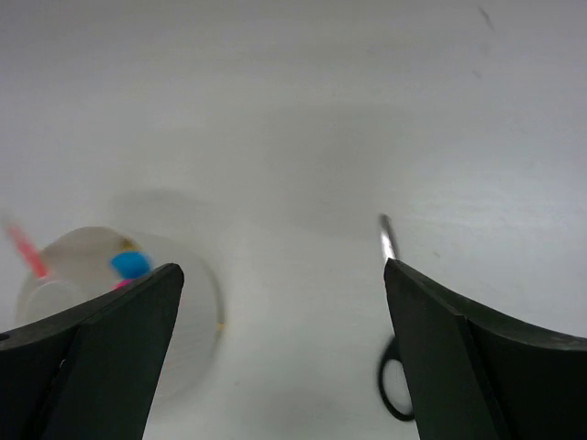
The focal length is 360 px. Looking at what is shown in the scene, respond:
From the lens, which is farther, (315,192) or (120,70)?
(120,70)

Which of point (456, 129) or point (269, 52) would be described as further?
point (269, 52)

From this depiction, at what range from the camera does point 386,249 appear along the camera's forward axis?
301 mm

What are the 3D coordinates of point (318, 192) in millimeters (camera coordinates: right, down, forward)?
(21, -27, 329)

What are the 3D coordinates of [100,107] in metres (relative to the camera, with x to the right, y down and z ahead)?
(-0.237, -0.140, 0.436)

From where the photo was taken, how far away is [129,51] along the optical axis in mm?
438

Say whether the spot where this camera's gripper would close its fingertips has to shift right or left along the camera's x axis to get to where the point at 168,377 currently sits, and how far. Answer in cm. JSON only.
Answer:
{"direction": "left", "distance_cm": 8.4}

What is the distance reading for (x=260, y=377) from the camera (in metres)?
0.32

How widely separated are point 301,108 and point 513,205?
0.665 feet

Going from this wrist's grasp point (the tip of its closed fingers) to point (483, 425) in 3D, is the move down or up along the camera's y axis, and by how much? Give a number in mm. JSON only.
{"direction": "down", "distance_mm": 21}

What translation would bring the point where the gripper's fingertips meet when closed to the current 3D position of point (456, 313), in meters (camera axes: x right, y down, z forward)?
(0.044, 0.003, -0.062)

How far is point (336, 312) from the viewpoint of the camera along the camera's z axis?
1.000 ft

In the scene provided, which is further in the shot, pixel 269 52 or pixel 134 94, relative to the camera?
pixel 134 94

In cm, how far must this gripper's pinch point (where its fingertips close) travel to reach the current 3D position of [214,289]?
18.6

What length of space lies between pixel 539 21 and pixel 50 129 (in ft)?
1.77

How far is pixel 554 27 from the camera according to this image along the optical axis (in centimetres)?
29.1

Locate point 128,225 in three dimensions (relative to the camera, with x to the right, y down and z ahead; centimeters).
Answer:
(-18.0, 0.3, 39.0)

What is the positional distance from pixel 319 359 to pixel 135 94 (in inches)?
14.08

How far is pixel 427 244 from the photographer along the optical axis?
0.29 m

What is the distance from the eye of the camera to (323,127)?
0.34 metres

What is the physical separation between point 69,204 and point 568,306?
0.50 m

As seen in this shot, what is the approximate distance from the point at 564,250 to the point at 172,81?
0.41 meters

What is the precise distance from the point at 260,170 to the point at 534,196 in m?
0.23

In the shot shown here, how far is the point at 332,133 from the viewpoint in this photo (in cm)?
33.5

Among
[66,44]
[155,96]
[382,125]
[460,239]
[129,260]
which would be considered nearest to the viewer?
[129,260]

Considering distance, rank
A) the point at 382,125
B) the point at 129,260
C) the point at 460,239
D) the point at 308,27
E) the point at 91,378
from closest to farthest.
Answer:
the point at 91,378, the point at 129,260, the point at 460,239, the point at 382,125, the point at 308,27

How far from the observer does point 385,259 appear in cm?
30.0
